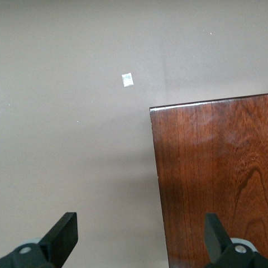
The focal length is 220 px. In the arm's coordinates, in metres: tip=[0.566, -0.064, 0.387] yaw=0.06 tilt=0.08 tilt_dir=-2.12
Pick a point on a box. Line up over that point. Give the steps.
Box: pixel (237, 179)
Going straight down, the gripper lands at: (154, 157)
Gap right in the picture: about 0.132 m
Gap up in the picture: about -0.038 m
Picture right, in the arm's axes = (cos(yaw), sin(yaw)) = (cos(0.06), sin(0.06)) = (0.998, 0.060)
Picture up, in the arm's axes = (-sin(yaw), cos(yaw)) = (-0.060, 0.998)
Move = gap right * picture right + gap up * picture up = 0.132 * (0.998, 0.060) + (-0.038) * (-0.060, 0.998) = (0.134, -0.030) m
Goal = tip + move = (0.566, -0.064) + (0.134, -0.030) = (0.700, -0.094) m
Length of the move = sqrt(0.134^2 + (-0.030)^2) = 0.137 m
Lined up before moving (within 0.02 m)? 0.137 >= 0.02, so no
